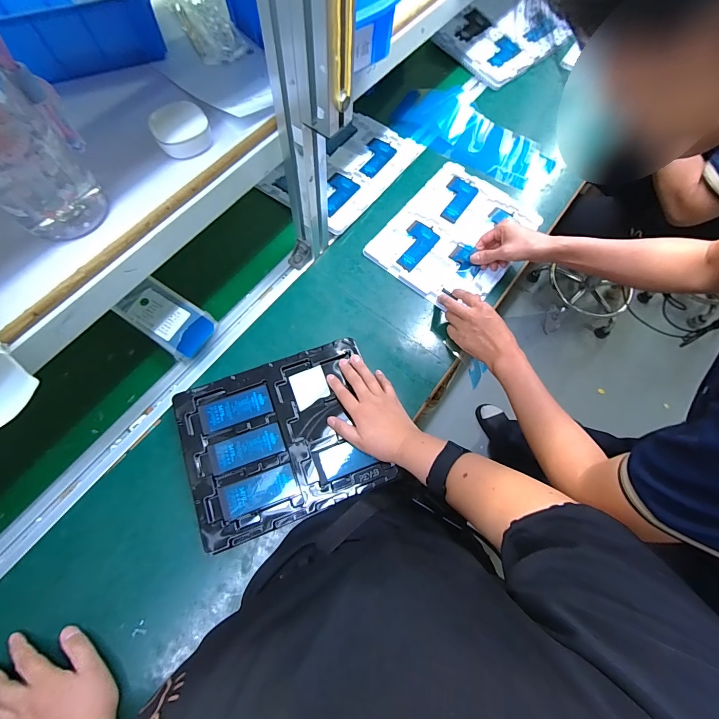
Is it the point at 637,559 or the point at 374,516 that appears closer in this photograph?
the point at 637,559

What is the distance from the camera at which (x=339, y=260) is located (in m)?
0.628

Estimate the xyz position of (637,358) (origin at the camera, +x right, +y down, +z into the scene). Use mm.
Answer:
(1088, -5, 1374)

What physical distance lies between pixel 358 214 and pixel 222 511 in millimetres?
533

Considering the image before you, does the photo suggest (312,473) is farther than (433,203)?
No

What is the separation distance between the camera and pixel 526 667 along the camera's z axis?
163mm

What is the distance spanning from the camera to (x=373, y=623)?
0.667 feet

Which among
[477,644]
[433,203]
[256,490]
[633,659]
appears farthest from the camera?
[433,203]

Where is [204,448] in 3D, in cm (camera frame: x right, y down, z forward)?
(-21.3, 12.2, 48.2)

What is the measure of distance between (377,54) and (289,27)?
178 mm

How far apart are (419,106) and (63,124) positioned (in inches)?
28.05

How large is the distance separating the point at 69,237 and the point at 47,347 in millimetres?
108

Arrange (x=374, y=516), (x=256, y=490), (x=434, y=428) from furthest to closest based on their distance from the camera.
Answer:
(x=434, y=428), (x=256, y=490), (x=374, y=516)

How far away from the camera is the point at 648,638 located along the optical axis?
16.0cm

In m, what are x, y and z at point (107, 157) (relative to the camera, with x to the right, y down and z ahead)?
(-0.278, -0.222, 0.387)

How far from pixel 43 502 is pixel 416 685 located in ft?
1.746

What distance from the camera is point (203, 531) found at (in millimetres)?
448

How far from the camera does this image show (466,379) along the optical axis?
1318 millimetres

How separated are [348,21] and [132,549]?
24.54 inches

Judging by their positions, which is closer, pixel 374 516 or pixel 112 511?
pixel 374 516

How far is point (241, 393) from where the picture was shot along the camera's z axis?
0.510 meters

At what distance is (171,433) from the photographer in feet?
1.632

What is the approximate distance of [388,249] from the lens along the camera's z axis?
63.2 cm
